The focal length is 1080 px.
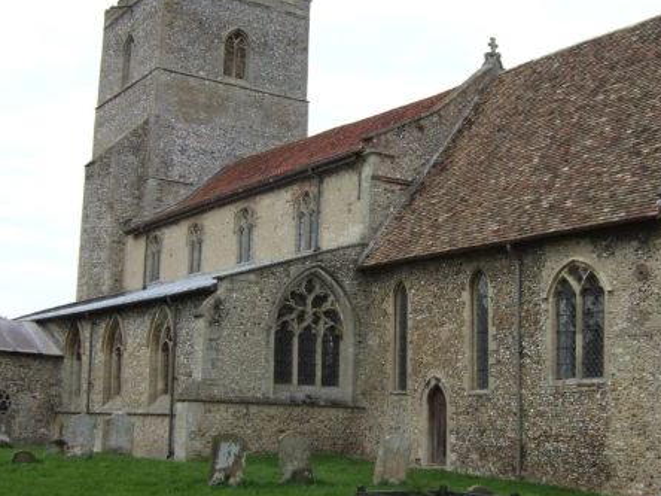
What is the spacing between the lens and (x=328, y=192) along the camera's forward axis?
95.9 feet

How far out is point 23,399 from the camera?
113ft

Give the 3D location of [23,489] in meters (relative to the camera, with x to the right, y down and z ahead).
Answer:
(-4.62, 3.64, 16.40)

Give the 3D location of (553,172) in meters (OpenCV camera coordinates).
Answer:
(4.74, -1.62, 22.79)

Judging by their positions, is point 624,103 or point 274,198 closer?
point 624,103

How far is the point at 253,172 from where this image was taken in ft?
119

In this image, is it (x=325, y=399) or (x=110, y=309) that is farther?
(x=110, y=309)

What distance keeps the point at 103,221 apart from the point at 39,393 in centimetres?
869

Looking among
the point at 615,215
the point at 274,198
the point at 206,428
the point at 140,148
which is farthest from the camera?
the point at 140,148

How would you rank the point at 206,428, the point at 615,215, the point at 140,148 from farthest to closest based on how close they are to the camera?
the point at 140,148 > the point at 206,428 > the point at 615,215

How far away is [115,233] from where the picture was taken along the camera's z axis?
41021mm

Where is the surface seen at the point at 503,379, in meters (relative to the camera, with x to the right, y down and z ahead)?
(3.59, 2.71, 22.01)

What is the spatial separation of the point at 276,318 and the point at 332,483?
8.48 metres

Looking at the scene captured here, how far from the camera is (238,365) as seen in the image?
84.6 ft

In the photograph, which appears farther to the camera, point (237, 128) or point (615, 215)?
point (237, 128)

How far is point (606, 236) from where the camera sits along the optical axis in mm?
20082

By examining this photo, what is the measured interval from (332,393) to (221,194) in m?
9.70

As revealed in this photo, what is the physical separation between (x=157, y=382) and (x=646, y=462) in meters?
14.7

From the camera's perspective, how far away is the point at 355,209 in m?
27.9

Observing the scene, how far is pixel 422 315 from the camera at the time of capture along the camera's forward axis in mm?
24788

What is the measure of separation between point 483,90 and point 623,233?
10798mm

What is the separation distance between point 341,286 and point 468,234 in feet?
15.2

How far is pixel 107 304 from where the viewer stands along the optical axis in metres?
32.7
